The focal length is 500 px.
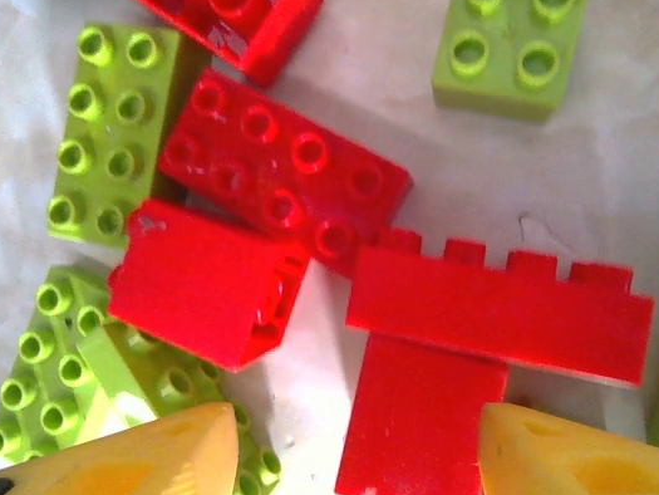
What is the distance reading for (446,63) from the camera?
120mm

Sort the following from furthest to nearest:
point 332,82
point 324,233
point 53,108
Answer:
1. point 53,108
2. point 332,82
3. point 324,233

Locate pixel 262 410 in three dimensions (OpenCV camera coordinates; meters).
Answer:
(-0.020, 0.049, 0.151)

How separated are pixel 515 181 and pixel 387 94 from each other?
0.145 feet

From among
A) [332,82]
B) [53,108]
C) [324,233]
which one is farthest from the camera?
[53,108]

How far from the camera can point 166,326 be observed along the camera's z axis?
12.4cm

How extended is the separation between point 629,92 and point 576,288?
0.063 m

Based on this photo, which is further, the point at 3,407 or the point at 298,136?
the point at 3,407

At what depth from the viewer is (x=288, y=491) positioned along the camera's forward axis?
0.149m

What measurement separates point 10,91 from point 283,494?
163 mm

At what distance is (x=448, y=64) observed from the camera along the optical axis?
4.71 inches

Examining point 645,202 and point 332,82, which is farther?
point 332,82

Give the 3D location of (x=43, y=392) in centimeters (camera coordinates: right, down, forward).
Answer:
(-8.9, 4.5, 15.8)

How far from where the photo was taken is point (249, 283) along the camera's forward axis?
0.389ft

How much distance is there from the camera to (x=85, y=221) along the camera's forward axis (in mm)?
144

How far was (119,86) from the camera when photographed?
0.142 meters

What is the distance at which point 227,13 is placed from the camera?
131mm

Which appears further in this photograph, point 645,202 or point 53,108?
point 53,108

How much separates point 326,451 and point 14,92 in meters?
0.160

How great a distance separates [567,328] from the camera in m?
0.101

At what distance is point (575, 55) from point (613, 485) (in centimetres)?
10.9

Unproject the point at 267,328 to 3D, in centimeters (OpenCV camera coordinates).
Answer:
(-1.7, 2.2, 13.7)

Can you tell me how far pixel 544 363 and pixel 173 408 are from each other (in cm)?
9.2
